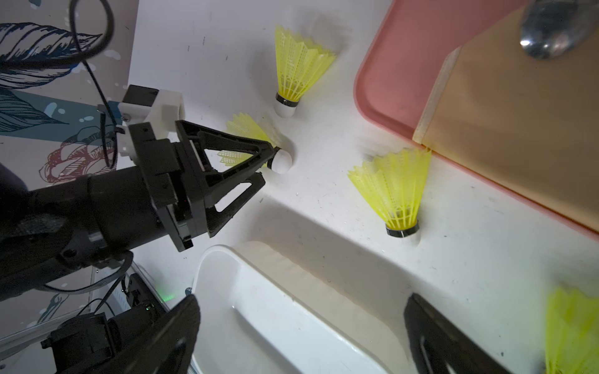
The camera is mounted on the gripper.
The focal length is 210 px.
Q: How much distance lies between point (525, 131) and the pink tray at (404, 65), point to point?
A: 10 centimetres
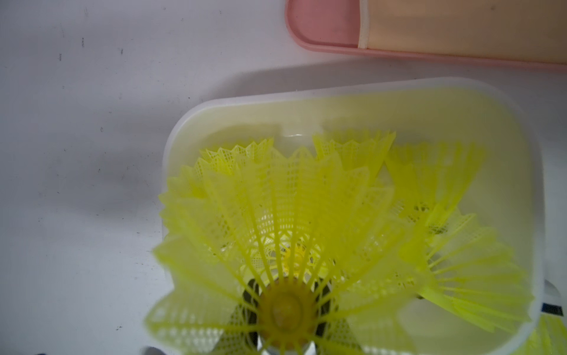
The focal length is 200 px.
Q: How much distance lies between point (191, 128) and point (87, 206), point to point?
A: 21 centimetres
